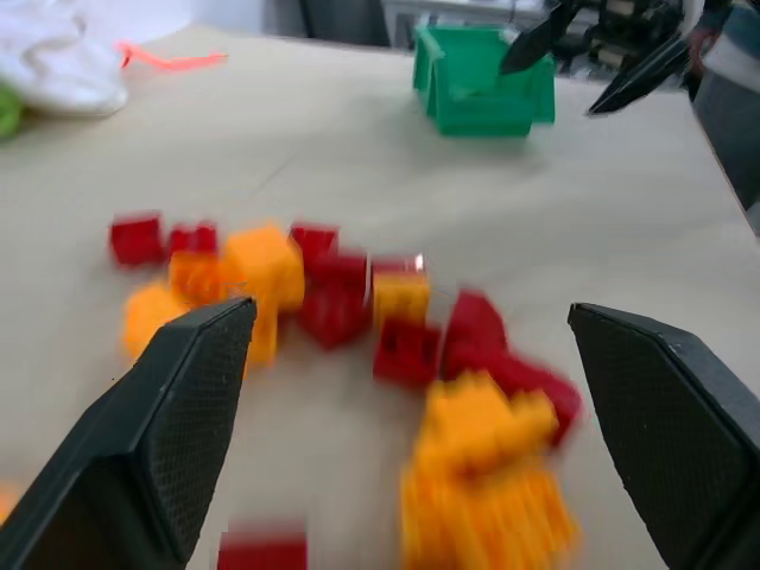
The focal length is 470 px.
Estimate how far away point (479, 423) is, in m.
0.180
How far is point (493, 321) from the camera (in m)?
0.239
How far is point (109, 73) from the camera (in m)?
0.485
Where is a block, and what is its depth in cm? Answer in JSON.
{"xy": [407, 347], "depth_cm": 23.3}
